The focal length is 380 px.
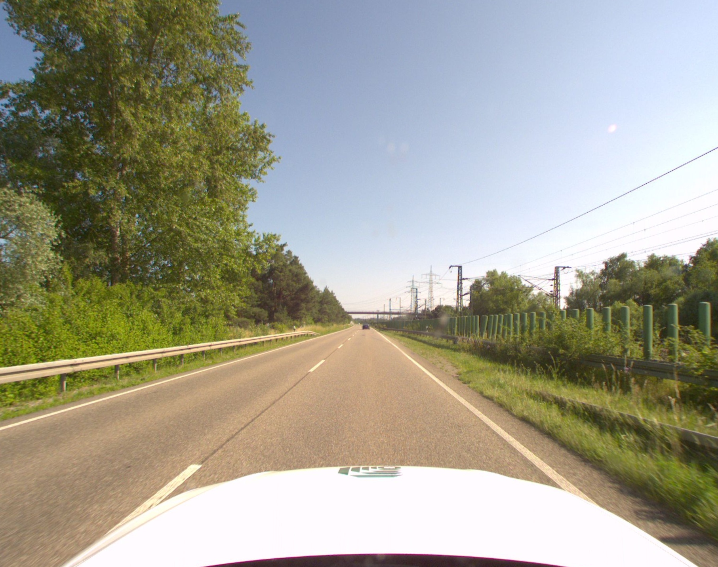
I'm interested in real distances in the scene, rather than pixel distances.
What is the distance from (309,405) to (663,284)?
2802 inches

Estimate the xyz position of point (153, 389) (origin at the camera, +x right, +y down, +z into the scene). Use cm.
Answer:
(-499, 253, 918)

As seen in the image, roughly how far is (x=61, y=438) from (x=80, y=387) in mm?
5577

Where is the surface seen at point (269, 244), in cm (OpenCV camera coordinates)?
(-746, -315, 3260)

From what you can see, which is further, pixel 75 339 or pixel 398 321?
pixel 398 321

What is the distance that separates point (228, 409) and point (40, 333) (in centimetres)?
756

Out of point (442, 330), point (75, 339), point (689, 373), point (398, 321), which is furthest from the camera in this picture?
point (398, 321)

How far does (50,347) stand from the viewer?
10.9m

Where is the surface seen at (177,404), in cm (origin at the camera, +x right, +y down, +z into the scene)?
(-350, 230, 726)

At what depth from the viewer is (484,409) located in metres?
6.52

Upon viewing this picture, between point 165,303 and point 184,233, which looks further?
point 165,303

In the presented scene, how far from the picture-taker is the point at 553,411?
5.53 meters

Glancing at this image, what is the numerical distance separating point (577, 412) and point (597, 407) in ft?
1.35

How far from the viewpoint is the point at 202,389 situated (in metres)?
9.12

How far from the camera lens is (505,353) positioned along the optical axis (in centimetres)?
1403

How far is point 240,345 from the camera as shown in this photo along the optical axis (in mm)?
22574

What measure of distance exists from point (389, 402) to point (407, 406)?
483 mm

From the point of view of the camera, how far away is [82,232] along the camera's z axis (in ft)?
78.2

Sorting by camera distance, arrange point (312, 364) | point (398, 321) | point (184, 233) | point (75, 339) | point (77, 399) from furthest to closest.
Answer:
point (398, 321) → point (184, 233) → point (312, 364) → point (75, 339) → point (77, 399)

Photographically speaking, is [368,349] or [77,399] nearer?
[77,399]

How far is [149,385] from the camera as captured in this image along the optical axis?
32.1 feet

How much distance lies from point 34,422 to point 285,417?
13.2ft

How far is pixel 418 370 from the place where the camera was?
11924 millimetres
